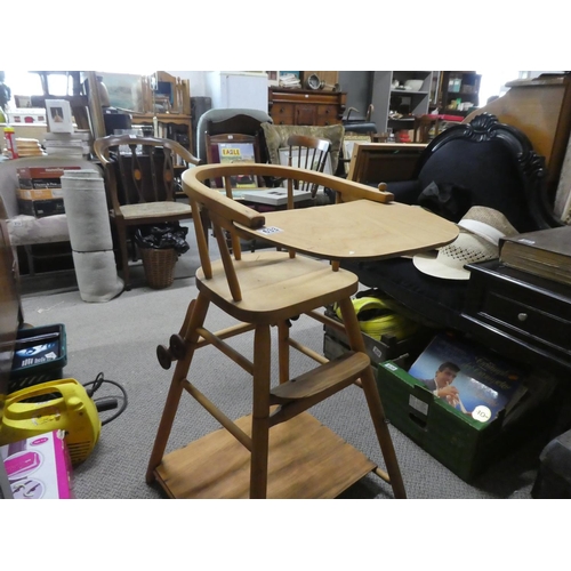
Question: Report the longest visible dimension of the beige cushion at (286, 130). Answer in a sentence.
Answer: Measured along its longest side, the beige cushion at (286, 130) is about 1.6 feet.

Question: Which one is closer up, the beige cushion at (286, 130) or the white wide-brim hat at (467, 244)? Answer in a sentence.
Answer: Measured from the camera, the closer of the beige cushion at (286, 130) and the white wide-brim hat at (467, 244) is the white wide-brim hat.

